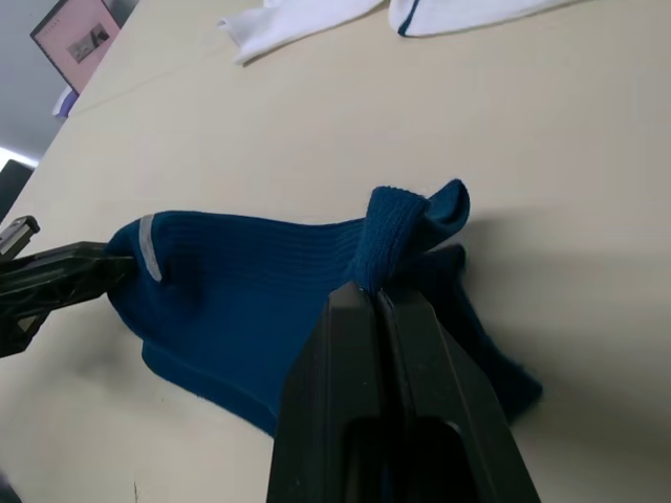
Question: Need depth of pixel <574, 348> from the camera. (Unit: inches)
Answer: roughly 4.8 in

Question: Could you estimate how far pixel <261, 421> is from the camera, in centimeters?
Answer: roughly 16.7 cm

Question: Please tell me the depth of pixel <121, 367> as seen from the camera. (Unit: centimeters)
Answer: roughly 25.0 cm

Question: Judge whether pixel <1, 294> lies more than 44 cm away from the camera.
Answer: no

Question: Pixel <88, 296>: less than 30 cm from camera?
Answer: yes

